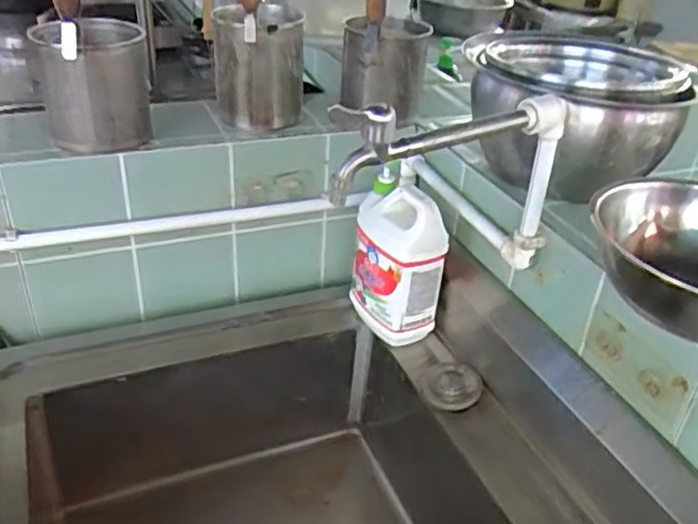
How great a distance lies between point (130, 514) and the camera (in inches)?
40.22

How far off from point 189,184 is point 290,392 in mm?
353

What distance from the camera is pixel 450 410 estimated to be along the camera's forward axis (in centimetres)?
87.3

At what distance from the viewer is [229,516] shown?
103.4 centimetres

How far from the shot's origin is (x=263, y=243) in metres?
1.03

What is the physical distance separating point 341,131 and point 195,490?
23.28 inches

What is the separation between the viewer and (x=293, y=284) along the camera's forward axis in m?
1.08

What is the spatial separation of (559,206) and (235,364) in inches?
19.88

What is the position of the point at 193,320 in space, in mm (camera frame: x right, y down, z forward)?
(-230, 87, 999)

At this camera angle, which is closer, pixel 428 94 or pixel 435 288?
pixel 435 288

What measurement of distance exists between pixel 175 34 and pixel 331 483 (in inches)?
45.69

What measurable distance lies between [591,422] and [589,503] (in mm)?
119

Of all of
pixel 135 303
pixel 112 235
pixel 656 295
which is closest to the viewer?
pixel 656 295

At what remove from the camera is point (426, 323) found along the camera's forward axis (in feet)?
3.15

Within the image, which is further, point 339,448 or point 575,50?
point 339,448

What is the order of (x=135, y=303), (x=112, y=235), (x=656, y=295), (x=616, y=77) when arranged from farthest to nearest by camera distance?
(x=135, y=303) → (x=112, y=235) → (x=616, y=77) → (x=656, y=295)

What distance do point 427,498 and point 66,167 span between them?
777mm

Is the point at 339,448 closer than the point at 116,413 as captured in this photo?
No

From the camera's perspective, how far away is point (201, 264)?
102.3 cm

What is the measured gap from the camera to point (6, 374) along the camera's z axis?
884mm

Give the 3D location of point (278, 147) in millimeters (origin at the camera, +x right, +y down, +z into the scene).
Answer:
(-98, -158, 930)

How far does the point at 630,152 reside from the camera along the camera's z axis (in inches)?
29.55

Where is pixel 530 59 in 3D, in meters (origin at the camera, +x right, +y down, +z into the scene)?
(0.231, -0.259, 0.848)
